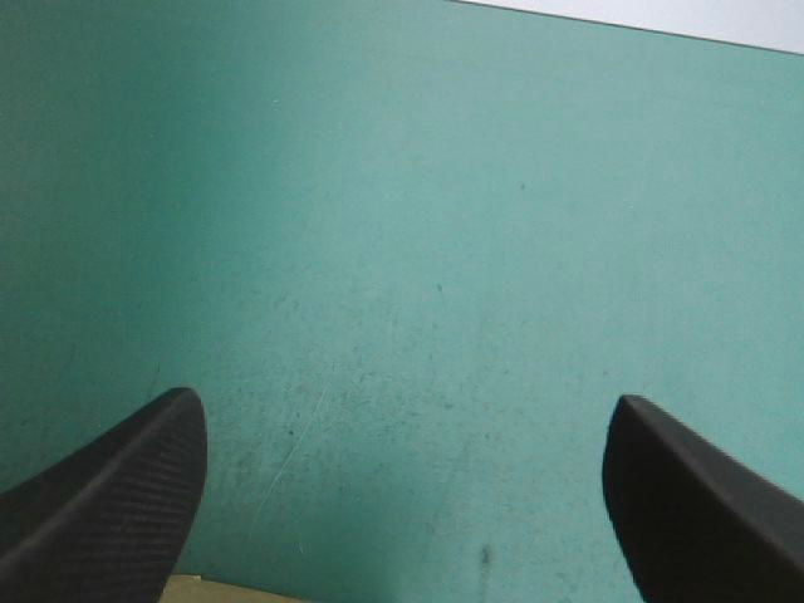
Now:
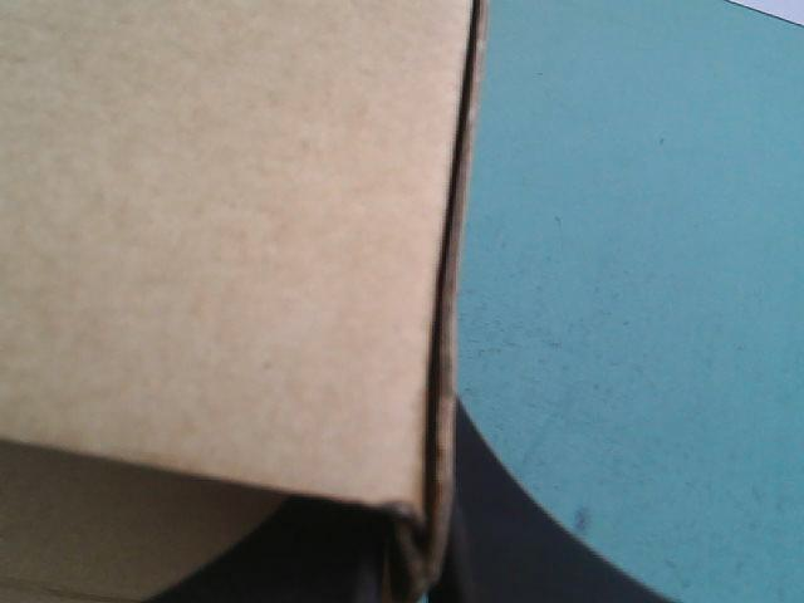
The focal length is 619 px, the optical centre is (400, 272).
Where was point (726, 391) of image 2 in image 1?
[597, 414]
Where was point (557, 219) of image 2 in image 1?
[438, 286]
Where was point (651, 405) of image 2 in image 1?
[534, 441]
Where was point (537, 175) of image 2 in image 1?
[416, 246]
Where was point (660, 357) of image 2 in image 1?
[538, 396]
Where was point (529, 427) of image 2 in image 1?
[435, 486]
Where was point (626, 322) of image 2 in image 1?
[507, 370]
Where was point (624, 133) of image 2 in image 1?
[490, 185]
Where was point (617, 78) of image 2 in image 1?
[479, 128]
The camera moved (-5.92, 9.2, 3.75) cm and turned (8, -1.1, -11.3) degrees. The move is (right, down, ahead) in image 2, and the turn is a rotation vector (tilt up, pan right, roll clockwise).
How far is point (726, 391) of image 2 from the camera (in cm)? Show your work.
Match in image 1: (597, 414)
Lens distortion: small
With the camera's turn undone = (597, 414) rotated by (-8, 1.1, 11.3) degrees = (578, 549)
Shift in y = 549 - 391 = 158 px
Pixels from centre = 549 - 272 = 277 px
Depth = (focal length * move down - pixels from centre * move ahead) / shift = (619 * 9.2 - 277 * 3.75) / 158 = (5694.8 - 1038.75) / 158 = 4656.05 / 158 = 29.5 cm
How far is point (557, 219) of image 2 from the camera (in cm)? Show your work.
Match in image 1: (438, 286)
Lens distortion: small
With the camera's turn undone = (438, 286) rotated by (-8, 1.1, 11.3) degrees = (438, 381)
Shift in y = 381 - 219 = 162 px
Pixels from centre = 381 - 272 = 109 px
Depth = (focal length * move down - pixels from centre * move ahead) / shift = (619 * 9.2 - 109 * 3.75) / 162 = (5694.8 - 408.75) / 162 = 5286.05 / 162 = 32.6 cm
